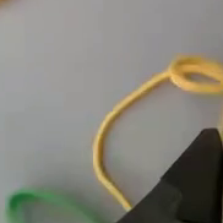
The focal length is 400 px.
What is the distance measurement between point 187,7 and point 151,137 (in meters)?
0.05

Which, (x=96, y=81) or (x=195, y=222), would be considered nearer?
(x=195, y=222)

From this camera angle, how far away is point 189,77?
5.39 inches

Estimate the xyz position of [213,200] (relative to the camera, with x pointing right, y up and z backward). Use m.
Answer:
(0.017, -0.015, -0.067)

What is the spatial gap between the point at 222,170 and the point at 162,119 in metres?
0.06

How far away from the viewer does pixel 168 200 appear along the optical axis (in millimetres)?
68

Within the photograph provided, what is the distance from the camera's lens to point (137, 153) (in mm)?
135

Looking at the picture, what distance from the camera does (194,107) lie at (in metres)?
0.13

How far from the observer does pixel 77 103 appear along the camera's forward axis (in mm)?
146

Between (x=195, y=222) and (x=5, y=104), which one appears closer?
(x=195, y=222)

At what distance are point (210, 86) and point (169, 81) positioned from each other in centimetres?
1.4

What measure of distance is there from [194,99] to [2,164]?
70 millimetres

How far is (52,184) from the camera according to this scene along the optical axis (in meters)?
0.14

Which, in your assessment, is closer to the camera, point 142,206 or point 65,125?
point 142,206

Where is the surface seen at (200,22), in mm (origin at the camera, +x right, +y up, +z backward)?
(33, 33, -141)

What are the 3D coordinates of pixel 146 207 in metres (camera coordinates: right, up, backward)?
(0.006, -0.016, -0.066)

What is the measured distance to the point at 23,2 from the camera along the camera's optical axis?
0.17 meters

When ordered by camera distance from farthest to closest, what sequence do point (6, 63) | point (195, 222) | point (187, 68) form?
1. point (6, 63)
2. point (187, 68)
3. point (195, 222)

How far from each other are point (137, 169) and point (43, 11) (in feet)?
0.24

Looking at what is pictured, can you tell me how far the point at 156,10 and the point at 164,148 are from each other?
0.173 ft

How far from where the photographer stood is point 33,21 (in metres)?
0.16

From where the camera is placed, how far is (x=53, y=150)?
0.14m

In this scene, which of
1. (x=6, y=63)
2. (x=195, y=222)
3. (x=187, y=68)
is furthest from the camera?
(x=6, y=63)
